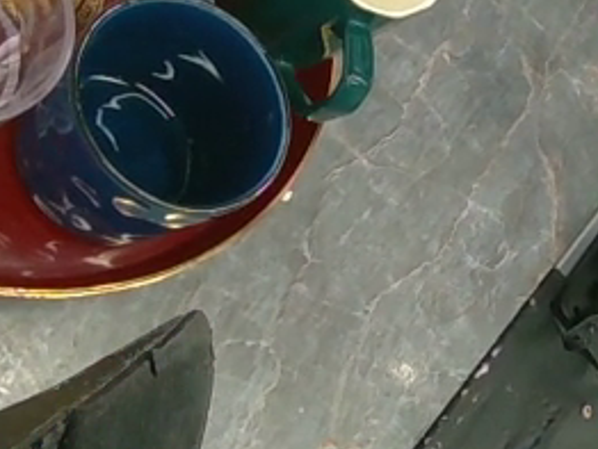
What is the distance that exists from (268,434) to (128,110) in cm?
16.5

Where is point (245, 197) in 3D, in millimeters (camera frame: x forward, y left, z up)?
(359, 20, 11)

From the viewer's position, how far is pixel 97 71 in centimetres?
40.2

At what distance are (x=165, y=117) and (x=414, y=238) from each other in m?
0.162

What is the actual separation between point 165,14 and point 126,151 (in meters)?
0.079

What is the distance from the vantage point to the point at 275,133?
0.377m

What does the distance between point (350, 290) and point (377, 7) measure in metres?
0.164

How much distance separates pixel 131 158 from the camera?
42.1 cm

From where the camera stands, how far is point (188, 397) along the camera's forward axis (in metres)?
0.140

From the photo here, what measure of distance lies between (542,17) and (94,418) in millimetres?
571

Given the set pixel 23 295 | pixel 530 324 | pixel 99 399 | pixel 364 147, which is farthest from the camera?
pixel 530 324

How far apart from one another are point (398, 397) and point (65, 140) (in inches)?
9.19

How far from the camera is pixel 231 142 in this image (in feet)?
1.319

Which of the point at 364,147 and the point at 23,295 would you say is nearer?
the point at 23,295

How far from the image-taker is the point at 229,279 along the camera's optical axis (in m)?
0.446

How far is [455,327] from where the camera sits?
51.5cm

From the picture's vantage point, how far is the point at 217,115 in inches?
16.05

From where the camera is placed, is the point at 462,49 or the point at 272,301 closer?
the point at 272,301

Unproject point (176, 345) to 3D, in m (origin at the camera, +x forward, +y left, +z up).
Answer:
(0.134, 0.017, -0.017)

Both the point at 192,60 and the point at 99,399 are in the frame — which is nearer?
the point at 99,399

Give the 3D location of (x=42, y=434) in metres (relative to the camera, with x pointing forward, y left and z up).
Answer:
(0.098, 0.026, -0.022)

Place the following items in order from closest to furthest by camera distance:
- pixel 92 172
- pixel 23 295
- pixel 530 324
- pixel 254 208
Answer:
pixel 92 172, pixel 23 295, pixel 254 208, pixel 530 324

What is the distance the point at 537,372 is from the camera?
539 mm
